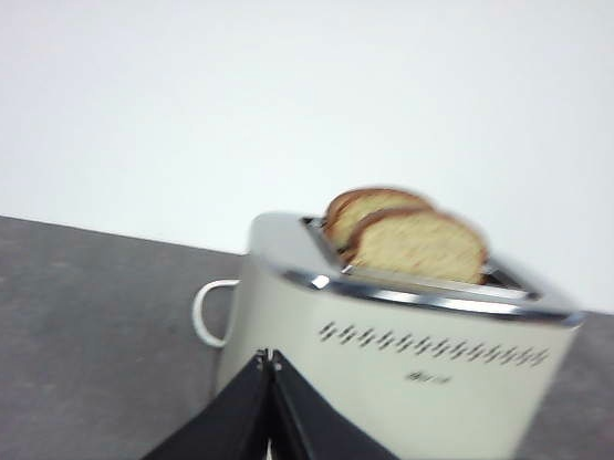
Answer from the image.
To spot the toaster near the end of an edge-to-edge sweep of the photo, should the sweep begin at the right or left edge?
=> left
If the hand sits mid-frame, which side of it, left or right, has more room to spare because of the toaster?
=> left
